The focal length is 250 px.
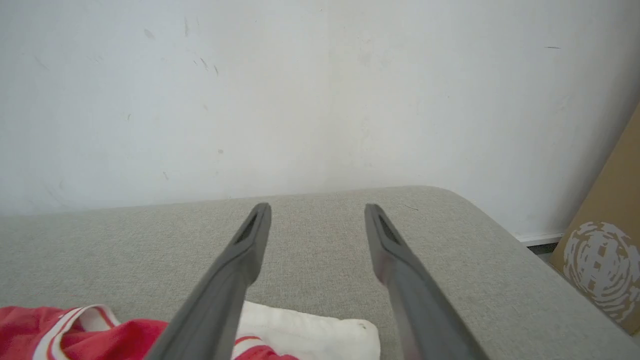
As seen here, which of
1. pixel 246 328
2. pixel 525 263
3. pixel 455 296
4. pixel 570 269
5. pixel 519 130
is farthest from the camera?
pixel 570 269

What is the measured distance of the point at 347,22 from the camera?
0.412 meters

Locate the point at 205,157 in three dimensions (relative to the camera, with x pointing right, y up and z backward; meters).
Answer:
(-0.228, 0.045, -0.506)

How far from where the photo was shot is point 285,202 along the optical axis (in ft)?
1.283

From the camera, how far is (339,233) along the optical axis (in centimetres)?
31.5

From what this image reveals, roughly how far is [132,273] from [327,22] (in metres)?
0.446

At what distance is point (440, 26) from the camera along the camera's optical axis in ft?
1.388

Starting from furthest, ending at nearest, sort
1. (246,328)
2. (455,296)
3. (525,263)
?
(525,263) → (455,296) → (246,328)

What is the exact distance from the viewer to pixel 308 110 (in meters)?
0.476

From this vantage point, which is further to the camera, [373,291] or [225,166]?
[225,166]

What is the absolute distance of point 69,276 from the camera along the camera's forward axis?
0.833 ft

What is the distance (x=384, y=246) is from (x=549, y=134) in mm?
693

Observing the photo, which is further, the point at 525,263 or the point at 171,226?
the point at 171,226

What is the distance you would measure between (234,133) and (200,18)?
0.644 ft

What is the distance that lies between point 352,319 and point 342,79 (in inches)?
15.43

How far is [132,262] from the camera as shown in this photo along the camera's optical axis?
27.2 cm

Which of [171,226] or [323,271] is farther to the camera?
[171,226]

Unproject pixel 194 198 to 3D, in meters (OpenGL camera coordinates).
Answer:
(-0.271, -0.044, -0.548)

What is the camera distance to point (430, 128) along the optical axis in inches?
20.19

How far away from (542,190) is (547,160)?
8.9 centimetres

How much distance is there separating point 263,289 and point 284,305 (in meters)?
0.029

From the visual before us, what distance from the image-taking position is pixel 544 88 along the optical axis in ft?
1.598

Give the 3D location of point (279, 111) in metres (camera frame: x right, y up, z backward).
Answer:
(-0.072, 0.129, -0.474)
